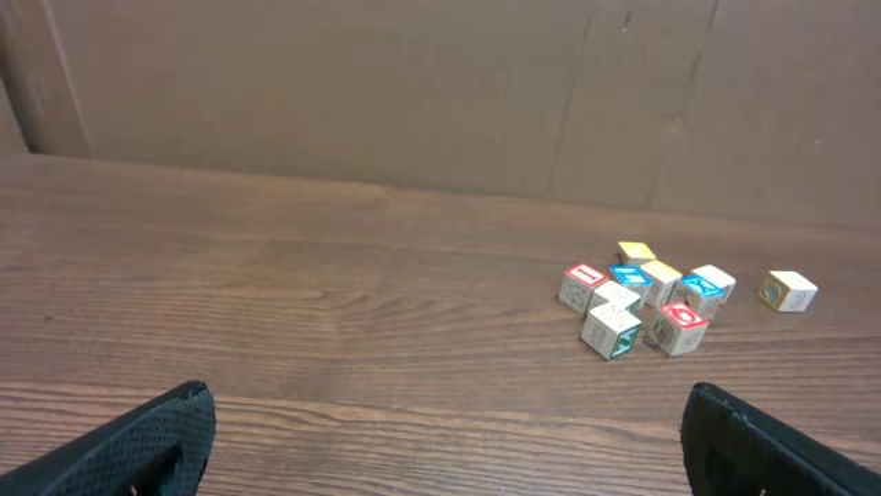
Q: Looking down the gripper's axis, how far ahead of the tips is the pale cube @ column 677, row 328? Answer in a sentence.
A: For the fingertips to be even with the pale cube @ column 677, row 328, the arm must advance 22.5 centimetres.
Q: Along the approach vector, what's the offset from the TCP to the pale whitish block @ column 610, row 331? Answer in a sentence.
A: The axial distance from the jaws to the pale whitish block @ column 610, row 331 is 21.4 centimetres.
Q: The pale cube @ column 677, row 328, left of the hand or right of it? Answer in a sentence.
A: The pale cube @ column 677, row 328 is positioned to the gripper's right.
Q: What left-right shift would put the TCP in line with the pale whitish block @ column 610, row 331? Answer in a sentence.
A: Centering the tool tip on the pale whitish block @ column 610, row 331 calls for a sideways translation of 13.1 centimetres to the right.
